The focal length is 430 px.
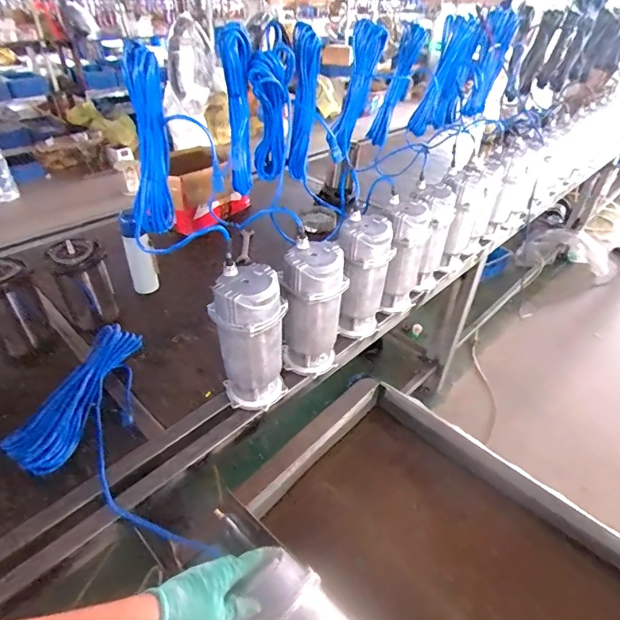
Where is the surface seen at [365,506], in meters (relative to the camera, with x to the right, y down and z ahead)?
(0.133, 0.469, 1.030)

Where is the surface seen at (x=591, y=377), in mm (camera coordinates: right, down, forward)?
(1534, 368, 2348)

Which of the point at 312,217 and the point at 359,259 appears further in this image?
the point at 312,217

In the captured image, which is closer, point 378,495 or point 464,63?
point 378,495

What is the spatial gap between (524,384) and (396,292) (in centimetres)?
152.5

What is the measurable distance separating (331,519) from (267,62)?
1.049 m

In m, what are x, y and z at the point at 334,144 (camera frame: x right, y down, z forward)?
(0.062, -0.418, 1.085)

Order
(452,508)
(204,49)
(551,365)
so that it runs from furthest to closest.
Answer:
(551,365) → (452,508) → (204,49)

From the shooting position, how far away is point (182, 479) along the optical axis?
833 millimetres

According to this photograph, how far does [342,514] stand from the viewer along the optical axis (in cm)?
102.3

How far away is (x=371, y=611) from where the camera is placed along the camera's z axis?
37.37 inches

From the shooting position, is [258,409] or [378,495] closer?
[258,409]

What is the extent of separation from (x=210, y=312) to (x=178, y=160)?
1.173 m

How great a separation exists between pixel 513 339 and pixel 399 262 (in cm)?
161.0

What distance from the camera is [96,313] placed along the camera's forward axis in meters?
1.243

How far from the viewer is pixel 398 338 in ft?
7.794

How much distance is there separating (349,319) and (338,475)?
0.385 m

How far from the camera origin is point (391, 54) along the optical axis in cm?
128.5

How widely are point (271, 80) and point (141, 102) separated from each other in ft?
0.989

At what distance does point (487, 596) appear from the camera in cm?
92.0

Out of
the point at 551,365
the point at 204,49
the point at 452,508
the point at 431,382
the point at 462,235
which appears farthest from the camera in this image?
the point at 551,365

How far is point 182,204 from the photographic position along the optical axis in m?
1.538

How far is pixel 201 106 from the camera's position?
0.901 metres
